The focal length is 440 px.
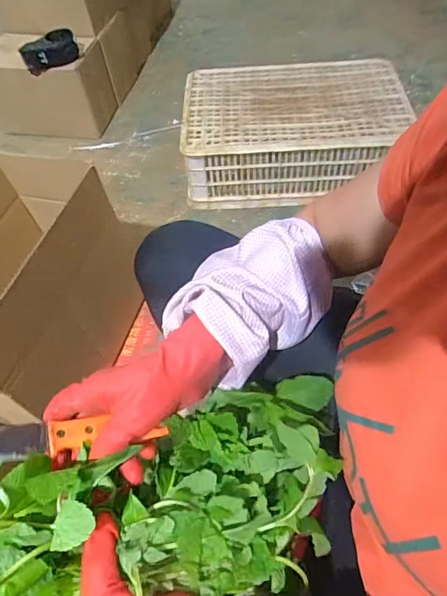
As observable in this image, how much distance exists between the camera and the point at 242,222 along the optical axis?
43.46 inches

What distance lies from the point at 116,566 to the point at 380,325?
0.809 ft

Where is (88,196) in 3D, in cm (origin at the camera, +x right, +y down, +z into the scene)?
(-19.5, -14.6, 62.9)

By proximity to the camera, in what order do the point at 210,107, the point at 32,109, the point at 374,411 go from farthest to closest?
the point at 32,109, the point at 210,107, the point at 374,411

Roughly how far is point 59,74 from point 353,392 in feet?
4.018

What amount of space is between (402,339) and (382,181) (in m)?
0.124

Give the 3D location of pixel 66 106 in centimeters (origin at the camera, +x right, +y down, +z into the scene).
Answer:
(-44.6, -54.3, 124.2)

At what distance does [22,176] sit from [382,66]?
966 millimetres

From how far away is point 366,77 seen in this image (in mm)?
1141

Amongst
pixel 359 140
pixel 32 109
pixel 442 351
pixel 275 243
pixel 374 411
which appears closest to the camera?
pixel 442 351

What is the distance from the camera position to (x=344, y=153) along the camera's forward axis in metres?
1.021

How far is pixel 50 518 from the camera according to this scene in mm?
312

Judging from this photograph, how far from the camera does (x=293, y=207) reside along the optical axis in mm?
1117

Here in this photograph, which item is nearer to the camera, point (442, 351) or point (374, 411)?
point (442, 351)

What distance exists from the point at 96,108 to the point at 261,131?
0.545 metres

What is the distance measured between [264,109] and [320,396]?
898 millimetres

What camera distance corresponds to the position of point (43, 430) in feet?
1.121

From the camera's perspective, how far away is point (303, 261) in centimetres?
40.3

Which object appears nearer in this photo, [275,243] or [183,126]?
[275,243]

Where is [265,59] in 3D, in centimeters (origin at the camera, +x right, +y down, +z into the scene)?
(17.0, -97.8, 179.3)

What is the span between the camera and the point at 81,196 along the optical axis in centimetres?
61.6

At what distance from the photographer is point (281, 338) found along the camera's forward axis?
1.464 feet

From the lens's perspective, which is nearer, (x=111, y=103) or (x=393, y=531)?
(x=393, y=531)
